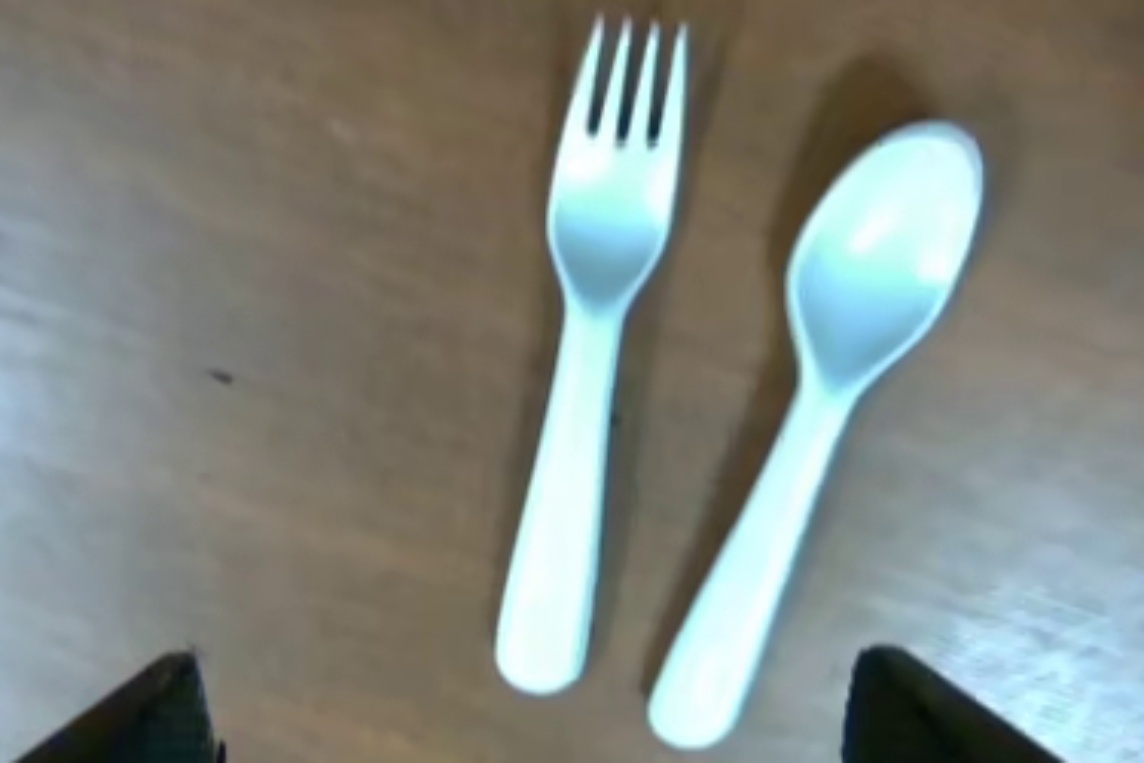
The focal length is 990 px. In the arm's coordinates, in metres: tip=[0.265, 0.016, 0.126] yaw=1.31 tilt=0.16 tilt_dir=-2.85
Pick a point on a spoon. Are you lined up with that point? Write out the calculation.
Spoon: pixel (892, 224)
Spot straight below the gripper: (588, 325)
Offset right in the picture ~ 0.062 m
Offset up in the picture ~ 0.025 m
Picture right, in the arm's axes = (cos(yaw), sin(yaw)) = (cos(1.31), sin(1.31)) = (0.258, 0.966)
Picture up, in the arm's axes = (-sin(yaw), cos(yaw)) = (-0.966, 0.258)
Move = offset right * picture right + offset up * picture up = 0.062 * (0.258, 0.966) + 0.025 * (-0.966, 0.258) = (-0.008, 0.066) m
Goal = tip + move = (0.265, 0.016) + (-0.008, 0.066) = (0.257, 0.082) m
Distance to move = sqrt((-0.008)**2 + 0.066**2) = 0.066 m
Lined up (within 0.02 m)? 0.066 >= 0.02, so no
